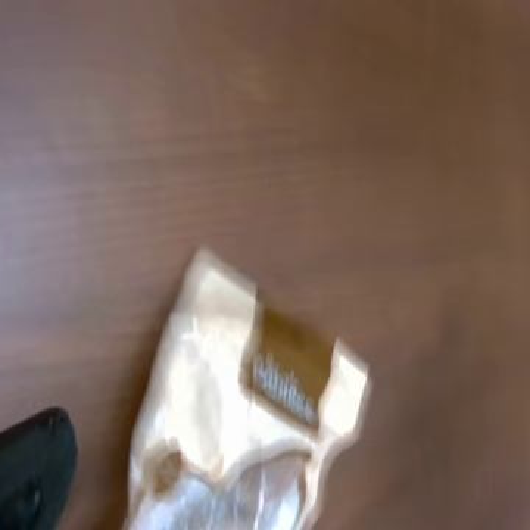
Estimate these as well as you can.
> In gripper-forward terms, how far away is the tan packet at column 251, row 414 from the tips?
~5 inches.
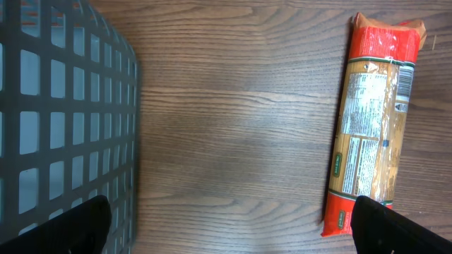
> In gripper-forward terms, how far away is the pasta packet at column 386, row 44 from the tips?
~9 inches.
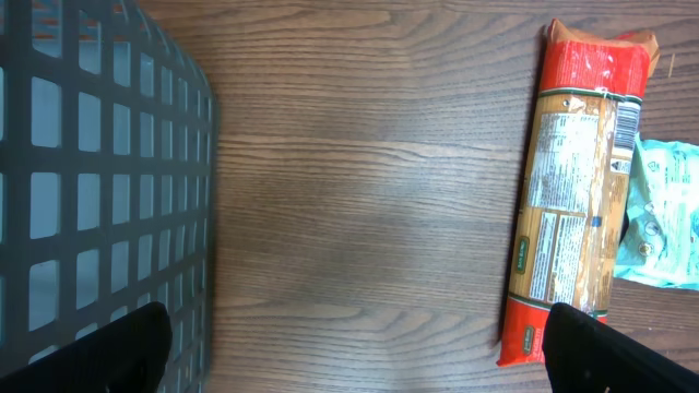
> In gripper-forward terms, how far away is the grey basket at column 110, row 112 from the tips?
~5 inches.
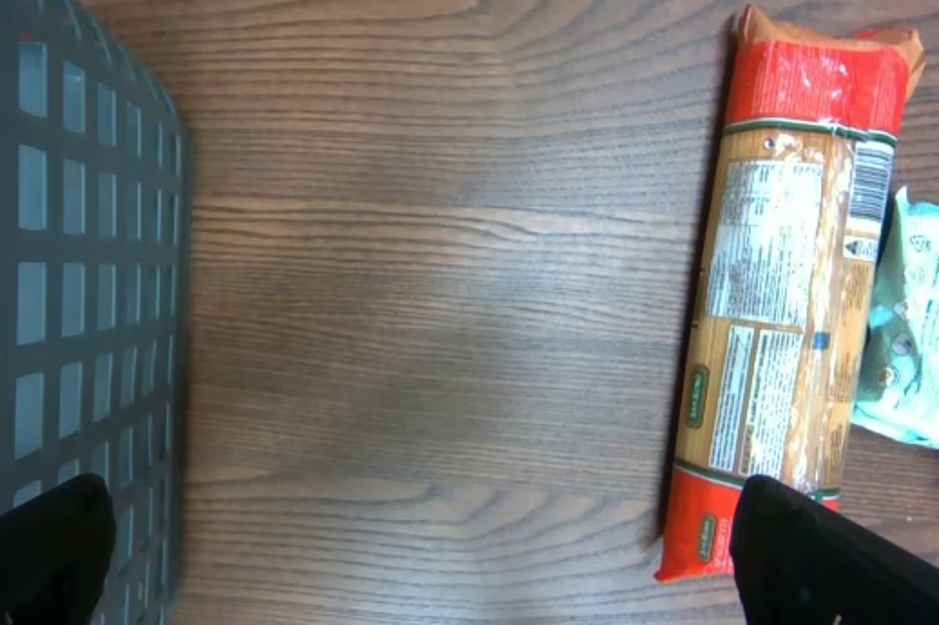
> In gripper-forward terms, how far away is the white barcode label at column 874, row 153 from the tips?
~9 inches.
